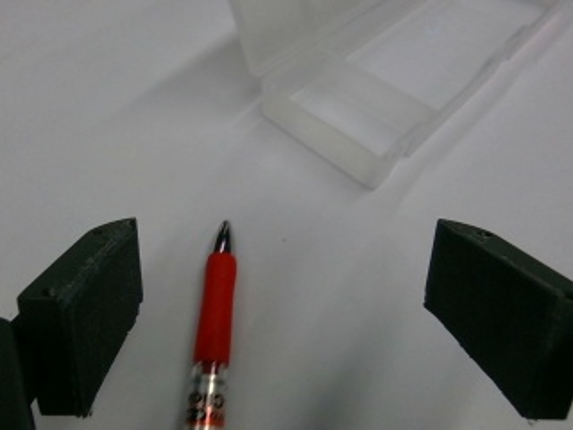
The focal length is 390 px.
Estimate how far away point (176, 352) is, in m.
0.136
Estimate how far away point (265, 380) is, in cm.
13.1
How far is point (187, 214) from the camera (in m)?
0.168
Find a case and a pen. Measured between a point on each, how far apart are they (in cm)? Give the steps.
Case: pixel (369, 67), depth ≈ 22.3 cm
Pen: pixel (206, 398), depth ≈ 11.8 cm
Difference across the image ≈ 16.3 cm
Depth difference = 22.3 - 11.8 = 10.5 cm
Distance = sqrt(difference across the image^2 + depth difference^2) = sqrt(16.3^2 + 10.5^2) = 19.4 cm
